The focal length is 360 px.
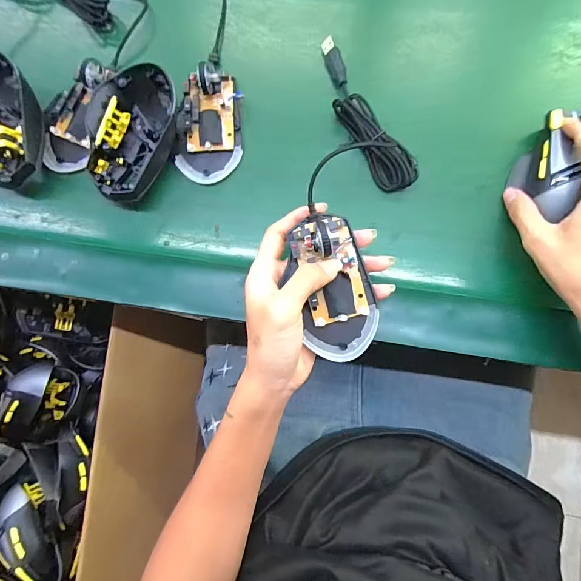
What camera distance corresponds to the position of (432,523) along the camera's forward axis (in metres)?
0.282

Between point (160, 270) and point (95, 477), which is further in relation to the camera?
point (95, 477)

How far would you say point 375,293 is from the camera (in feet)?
0.945

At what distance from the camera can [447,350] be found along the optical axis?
314mm

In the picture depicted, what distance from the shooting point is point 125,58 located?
36.6 centimetres

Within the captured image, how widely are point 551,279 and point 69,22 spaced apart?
1.822 feet

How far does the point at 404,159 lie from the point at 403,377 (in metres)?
0.248

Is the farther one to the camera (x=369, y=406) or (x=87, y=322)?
(x=87, y=322)

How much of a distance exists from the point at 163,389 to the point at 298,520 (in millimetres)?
303

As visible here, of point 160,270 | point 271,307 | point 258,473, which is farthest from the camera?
point 160,270

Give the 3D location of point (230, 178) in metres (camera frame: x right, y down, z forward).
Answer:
(-0.057, -0.107, 0.345)

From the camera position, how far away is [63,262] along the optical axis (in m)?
0.340

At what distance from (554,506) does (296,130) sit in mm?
426

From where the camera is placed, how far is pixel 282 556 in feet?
0.940

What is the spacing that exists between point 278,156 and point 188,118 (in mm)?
90

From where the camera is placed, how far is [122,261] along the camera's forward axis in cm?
34.1

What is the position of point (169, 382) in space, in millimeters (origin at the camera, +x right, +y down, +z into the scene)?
(-182, 139, 543)

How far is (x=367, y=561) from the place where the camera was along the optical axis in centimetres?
27.3

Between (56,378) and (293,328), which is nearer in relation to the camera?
(293,328)

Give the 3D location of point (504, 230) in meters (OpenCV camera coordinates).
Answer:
(0.193, -0.054, 0.326)

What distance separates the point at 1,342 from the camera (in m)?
0.514

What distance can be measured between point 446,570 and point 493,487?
0.091 m

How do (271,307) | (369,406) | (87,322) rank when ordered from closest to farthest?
(271,307), (369,406), (87,322)
